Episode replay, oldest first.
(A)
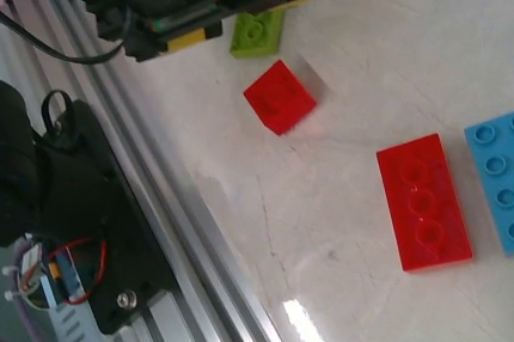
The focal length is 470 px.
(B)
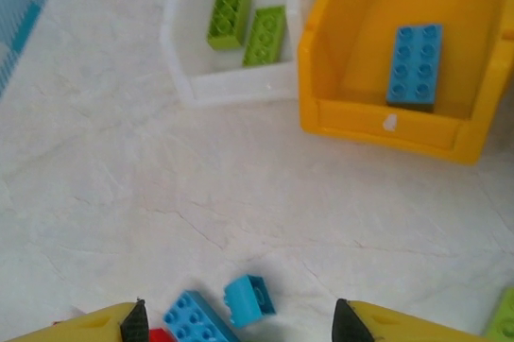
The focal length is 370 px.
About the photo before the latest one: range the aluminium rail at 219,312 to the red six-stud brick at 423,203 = 15 cm
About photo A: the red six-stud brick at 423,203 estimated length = 6 cm
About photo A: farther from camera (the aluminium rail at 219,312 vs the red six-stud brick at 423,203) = The aluminium rail
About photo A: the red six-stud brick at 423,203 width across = 3 cm
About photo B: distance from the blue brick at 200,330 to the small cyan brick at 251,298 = 5 cm
